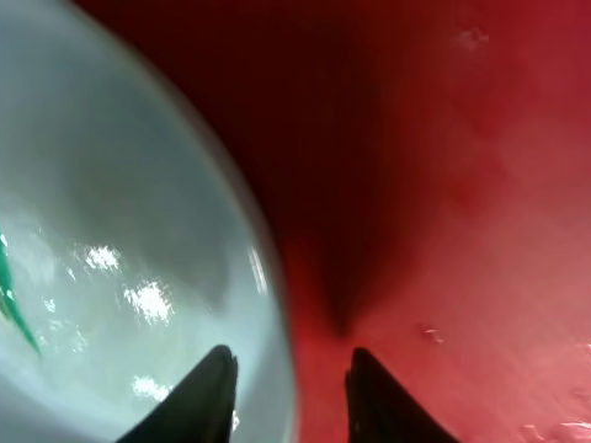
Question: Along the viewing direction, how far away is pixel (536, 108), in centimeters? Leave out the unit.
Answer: 7.6

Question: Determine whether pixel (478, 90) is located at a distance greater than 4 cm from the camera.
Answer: Yes

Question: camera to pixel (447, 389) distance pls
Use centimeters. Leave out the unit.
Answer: 10.6

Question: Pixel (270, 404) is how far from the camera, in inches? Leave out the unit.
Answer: 4.9

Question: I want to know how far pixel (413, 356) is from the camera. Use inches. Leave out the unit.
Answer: 4.2

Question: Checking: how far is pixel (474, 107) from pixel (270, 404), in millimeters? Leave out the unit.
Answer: 101

